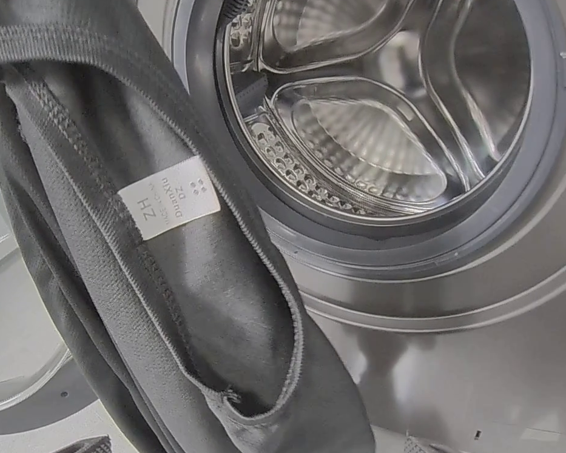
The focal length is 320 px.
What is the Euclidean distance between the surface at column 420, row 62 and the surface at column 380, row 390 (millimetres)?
I'd say 452 millimetres.

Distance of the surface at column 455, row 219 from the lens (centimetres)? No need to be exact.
25 centimetres or so.

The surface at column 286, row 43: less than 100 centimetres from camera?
yes

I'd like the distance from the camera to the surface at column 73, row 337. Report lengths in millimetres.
149 millimetres.

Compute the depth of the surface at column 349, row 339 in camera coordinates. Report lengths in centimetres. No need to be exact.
Around 35 centimetres.

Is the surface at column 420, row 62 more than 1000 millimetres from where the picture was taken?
no

